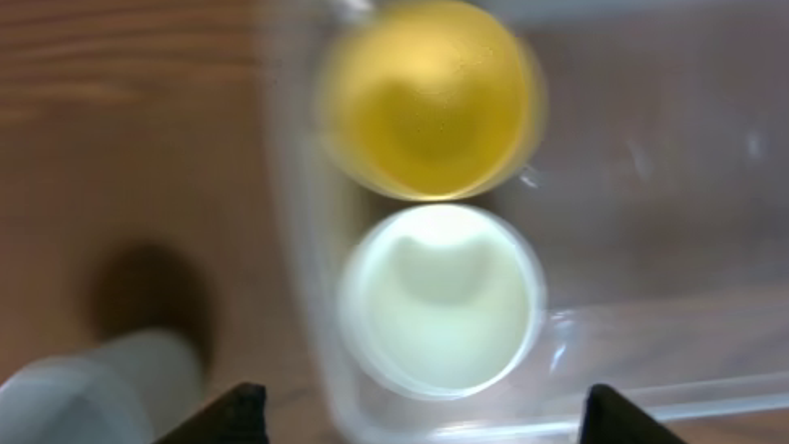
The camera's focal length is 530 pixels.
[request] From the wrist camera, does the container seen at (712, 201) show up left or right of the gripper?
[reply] From what I can see, right.
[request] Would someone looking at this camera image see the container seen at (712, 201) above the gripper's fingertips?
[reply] Yes.
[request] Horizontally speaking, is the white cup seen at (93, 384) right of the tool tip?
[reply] No.
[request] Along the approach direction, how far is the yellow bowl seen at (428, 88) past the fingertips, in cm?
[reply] Something like 13.9 centimetres.
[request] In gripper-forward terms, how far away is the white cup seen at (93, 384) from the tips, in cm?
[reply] About 11.5 centimetres.
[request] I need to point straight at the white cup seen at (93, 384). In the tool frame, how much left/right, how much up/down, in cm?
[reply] Move 14.9 centimetres left and 9.8 centimetres down.
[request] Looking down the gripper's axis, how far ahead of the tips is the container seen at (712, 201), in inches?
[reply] Something like 7.7 inches.
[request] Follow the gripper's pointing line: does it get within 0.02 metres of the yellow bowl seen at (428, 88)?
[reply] No.
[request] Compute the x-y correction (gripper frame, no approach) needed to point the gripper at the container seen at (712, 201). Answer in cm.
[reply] Move 16.3 centimetres right and 4.0 centimetres down.
